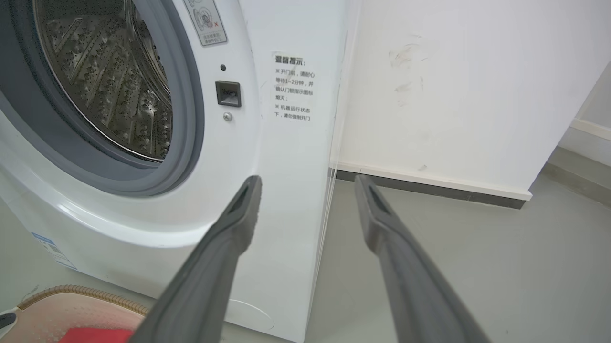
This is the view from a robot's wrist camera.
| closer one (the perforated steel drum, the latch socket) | the latch socket |
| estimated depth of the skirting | 825 millimeters |
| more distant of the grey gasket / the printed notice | the grey gasket |
